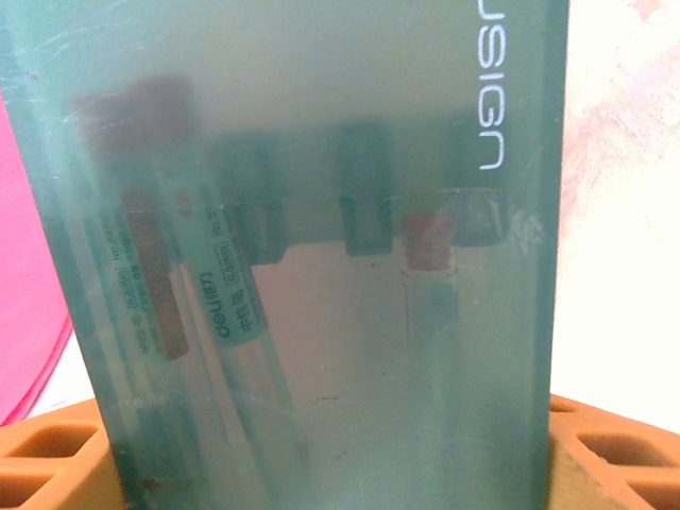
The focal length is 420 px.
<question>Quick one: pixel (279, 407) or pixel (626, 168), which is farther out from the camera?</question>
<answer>Pixel (626, 168).</answer>
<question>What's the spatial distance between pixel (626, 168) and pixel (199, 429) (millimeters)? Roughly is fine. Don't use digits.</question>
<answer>One hundred ninety-five millimetres.</answer>
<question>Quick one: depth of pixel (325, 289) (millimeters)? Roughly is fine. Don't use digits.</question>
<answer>Fifty-seven millimetres.</answer>
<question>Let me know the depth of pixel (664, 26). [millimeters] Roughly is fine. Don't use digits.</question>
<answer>One hundred sixty-one millimetres.</answer>
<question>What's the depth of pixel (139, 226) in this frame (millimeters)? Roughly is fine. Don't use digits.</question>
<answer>Fifty-five millimetres.</answer>
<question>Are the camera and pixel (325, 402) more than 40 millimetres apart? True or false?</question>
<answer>True.</answer>
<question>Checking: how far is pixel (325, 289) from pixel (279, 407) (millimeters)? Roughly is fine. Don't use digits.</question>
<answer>Nineteen millimetres.</answer>
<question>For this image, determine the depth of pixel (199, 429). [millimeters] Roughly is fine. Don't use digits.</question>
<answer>Sixty-three millimetres.</answer>
